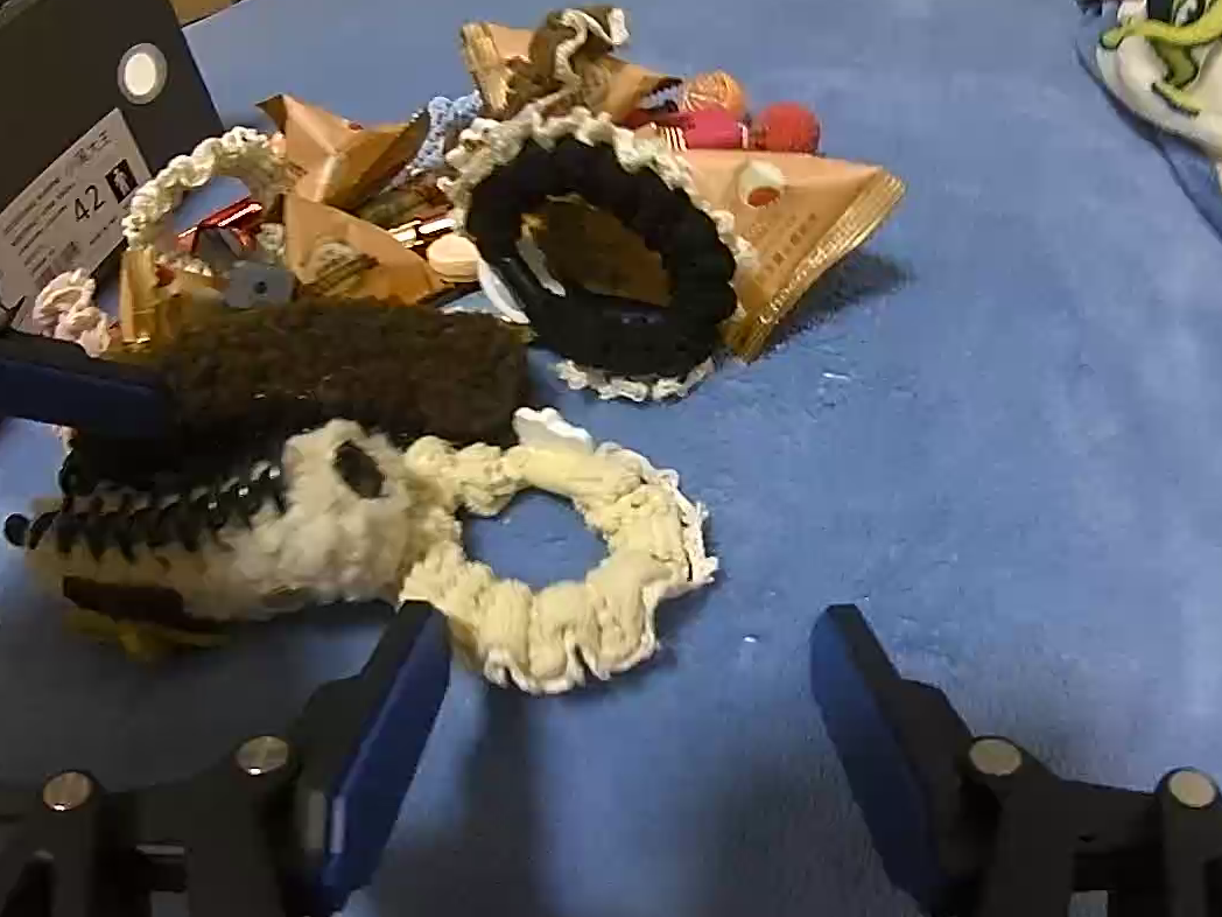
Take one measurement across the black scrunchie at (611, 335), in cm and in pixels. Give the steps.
True size: about 6.4 cm
Opposite edges: (518, 154), (697, 365)
Size in the image = sqrt((697 - 518)^2 + (365 - 154)^2) = 277 px
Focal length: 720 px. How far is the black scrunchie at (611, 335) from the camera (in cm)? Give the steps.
Depth = focal length * true size / size in the image = 720 * 6.4 / 277 = 16.6 cm
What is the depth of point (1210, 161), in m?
0.197
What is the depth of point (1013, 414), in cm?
15.7
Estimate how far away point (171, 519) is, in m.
0.125
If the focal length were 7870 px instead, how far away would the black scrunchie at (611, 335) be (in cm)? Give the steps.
Depth = focal length * true size / size in the image = 7870 * 6.4 / 277 = 181.8 cm
